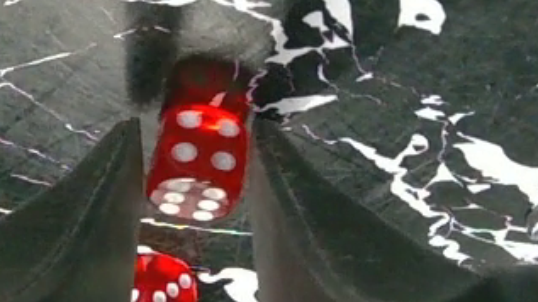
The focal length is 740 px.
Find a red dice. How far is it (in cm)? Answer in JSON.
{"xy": [199, 160], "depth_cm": 13.6}
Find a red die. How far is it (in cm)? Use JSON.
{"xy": [163, 284], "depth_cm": 19.9}
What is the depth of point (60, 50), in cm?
14.0
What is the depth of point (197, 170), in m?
0.135
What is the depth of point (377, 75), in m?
0.136
